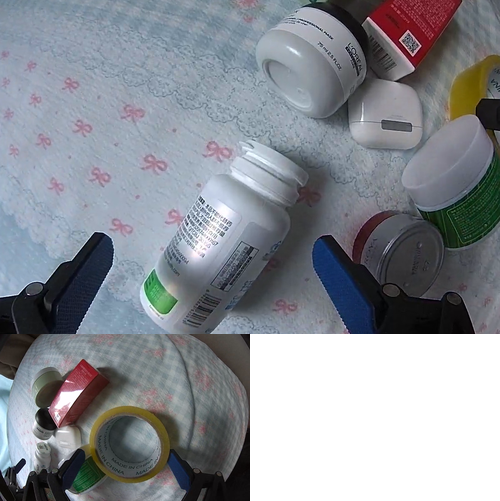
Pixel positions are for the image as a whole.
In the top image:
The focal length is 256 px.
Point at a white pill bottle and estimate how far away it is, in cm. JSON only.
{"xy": [218, 248], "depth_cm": 10.6}
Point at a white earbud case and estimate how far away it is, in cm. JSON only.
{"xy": [386, 115], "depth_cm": 12.4}
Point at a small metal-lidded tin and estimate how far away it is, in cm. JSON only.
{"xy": [403, 252], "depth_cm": 10.5}
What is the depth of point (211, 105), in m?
0.15
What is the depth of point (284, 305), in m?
0.15
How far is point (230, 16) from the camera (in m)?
0.15
